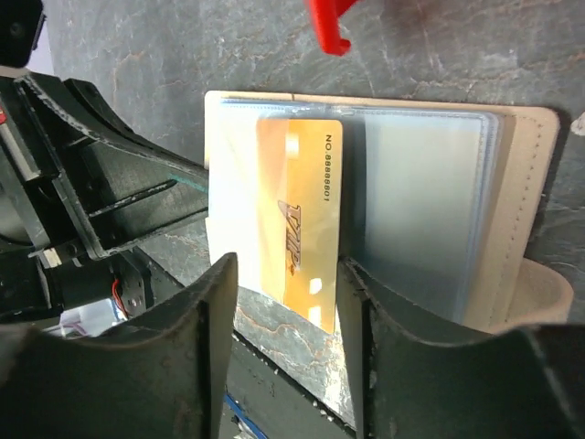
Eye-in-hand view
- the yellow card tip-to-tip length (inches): 3.3
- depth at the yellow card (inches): 5.7
